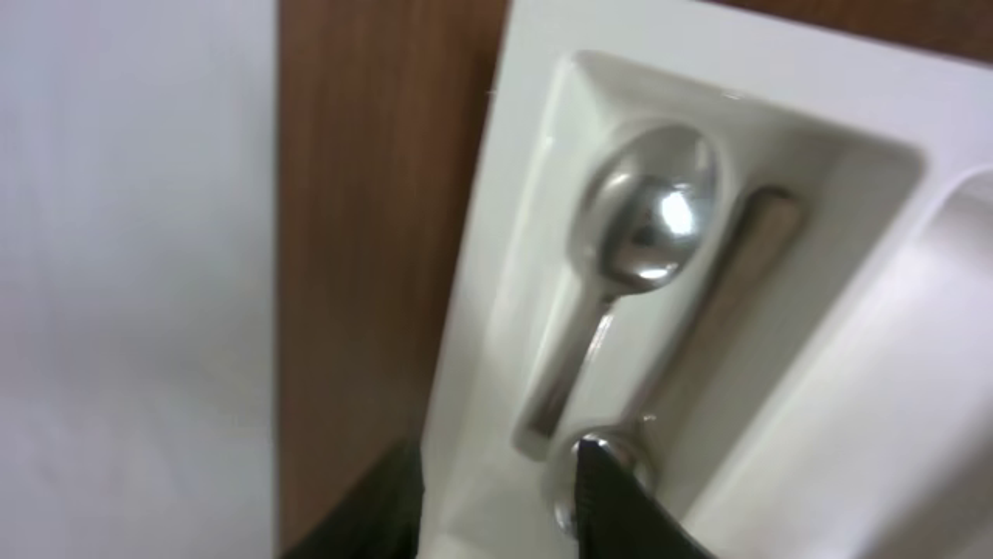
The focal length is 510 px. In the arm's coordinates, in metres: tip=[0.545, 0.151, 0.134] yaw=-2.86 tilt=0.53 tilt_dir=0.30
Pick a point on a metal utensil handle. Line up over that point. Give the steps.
Metal utensil handle: pixel (584, 342)
Where the gripper would land: (660, 248)
Gap right in the image ≈ -0.028 m
Gap up in the image ≈ -0.053 m
Image right, in the arm's axes = (cos(yaw), sin(yaw)) = (cos(-2.86), sin(-2.86)) = (-0.961, -0.278)
Image up, in the arm's axes = (-sin(yaw), cos(yaw)) = (0.278, -0.961)
Move = gap right × image right + gap up × image up = -0.028 × (-0.961, -0.278) + (-0.053) × (0.278, -0.961) = (0.012, 0.059) m
Goal = tip + move = (0.545, 0.151) + (0.012, 0.059) = (0.557, 0.210) m
Distance to move = √(0.012² + 0.059²) = 0.060 m
Already lined up (within 0.02 m)? 0.060 ≥ 0.02, so no
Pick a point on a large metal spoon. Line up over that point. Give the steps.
Large metal spoon: pixel (643, 224)
Where the gripper would land: (660, 248)
Gap right in the image ≈ -0.008 m
Gap up in the image ≈ 0.009 m
Image right, in the arm's axes = (cos(yaw), sin(yaw)) = (cos(-2.86), sin(-2.86)) = (-0.961, -0.278)
Image up, in the arm's axes = (-sin(yaw), cos(yaw)) = (0.278, -0.961)
Move = gap right × image right + gap up × image up = -0.008 × (-0.961, -0.278) + 0.009 × (0.278, -0.961) = (0.010, -0.006) m
Goal = tip + move = (0.545, 0.151) + (0.010, -0.006) = (0.555, 0.145) m
Distance to move = √(0.010² + (-0.006)²) = 0.012 m
Already lined up (within 0.02 m)? 0.012 < 0.02, so yes
